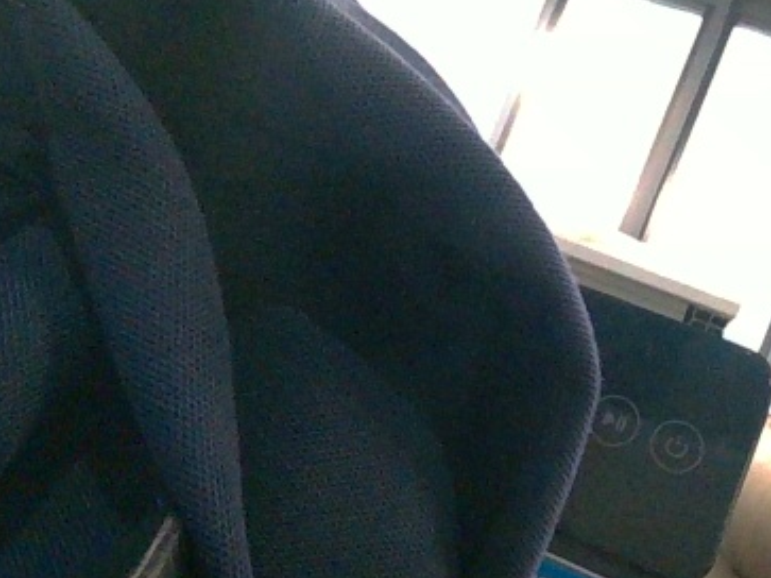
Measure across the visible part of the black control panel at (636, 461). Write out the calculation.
Physical size: about 8.8 cm
Endpoints: (599, 566), (685, 324)
Apparent size = sqrt((685 - 599)^2 + (566 - 324)^2) = 257 px
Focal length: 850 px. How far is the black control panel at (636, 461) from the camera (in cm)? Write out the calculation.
Distance = focal length * physical size / apparent size = 850 * 8.8 / 257 = 29.1 cm
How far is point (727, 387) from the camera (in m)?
0.287
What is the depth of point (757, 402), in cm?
28.4
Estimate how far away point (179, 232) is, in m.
0.096
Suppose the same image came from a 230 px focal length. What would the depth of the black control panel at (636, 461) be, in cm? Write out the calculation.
Distance = focal length * physical size / apparent size = 230 * 8.8 / 257 = 7.9 cm
